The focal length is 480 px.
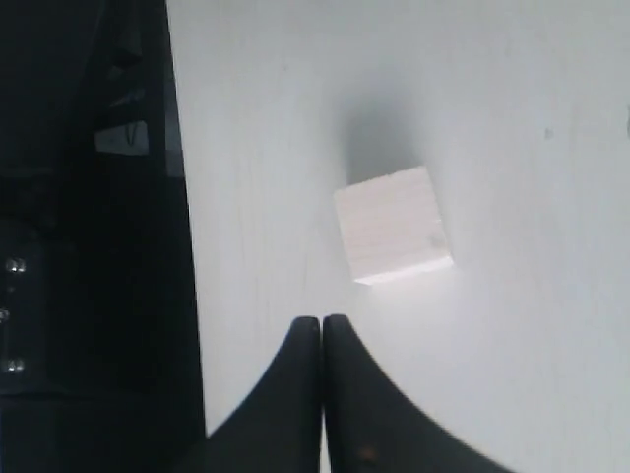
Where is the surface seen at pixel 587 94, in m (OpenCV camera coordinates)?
(0.122, -0.055, 0.218)

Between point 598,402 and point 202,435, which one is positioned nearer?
point 598,402

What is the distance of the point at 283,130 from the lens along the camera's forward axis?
10.30 inches

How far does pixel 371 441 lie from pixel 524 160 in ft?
0.612

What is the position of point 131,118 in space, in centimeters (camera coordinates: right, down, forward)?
(-11.0, -5.9, 29.4)

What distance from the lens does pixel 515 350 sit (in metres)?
0.210

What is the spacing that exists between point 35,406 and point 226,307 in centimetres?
13.1

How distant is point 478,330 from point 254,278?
11.1cm

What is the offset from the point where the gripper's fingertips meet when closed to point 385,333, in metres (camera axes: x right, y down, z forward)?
(0.032, 0.021, 0.107)

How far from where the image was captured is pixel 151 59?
0.299 meters

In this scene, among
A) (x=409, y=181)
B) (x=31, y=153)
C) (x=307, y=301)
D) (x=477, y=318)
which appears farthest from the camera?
(x=31, y=153)

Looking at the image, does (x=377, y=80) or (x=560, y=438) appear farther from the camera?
(x=377, y=80)

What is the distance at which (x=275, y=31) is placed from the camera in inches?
10.77

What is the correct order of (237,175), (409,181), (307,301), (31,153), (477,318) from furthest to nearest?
(31,153), (237,175), (307,301), (477,318), (409,181)

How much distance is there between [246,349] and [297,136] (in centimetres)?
11.3

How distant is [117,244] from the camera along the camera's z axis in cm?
28.1

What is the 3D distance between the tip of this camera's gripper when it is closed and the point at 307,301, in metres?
0.121

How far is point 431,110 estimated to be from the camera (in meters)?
0.238

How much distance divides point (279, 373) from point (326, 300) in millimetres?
150

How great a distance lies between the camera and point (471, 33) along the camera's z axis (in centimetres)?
23.9

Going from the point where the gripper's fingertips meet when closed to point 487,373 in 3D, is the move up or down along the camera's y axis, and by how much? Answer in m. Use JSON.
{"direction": "down", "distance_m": 0.034}

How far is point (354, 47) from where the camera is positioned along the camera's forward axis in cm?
25.7

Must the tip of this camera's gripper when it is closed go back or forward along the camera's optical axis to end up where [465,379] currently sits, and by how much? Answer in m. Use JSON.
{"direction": "forward", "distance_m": 0.093}

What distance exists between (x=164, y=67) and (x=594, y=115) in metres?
0.232

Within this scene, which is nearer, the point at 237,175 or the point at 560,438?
the point at 560,438

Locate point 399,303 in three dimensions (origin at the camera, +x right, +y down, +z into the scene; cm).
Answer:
(4.0, 4.0, 22.7)

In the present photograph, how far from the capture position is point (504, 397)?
8.18 inches
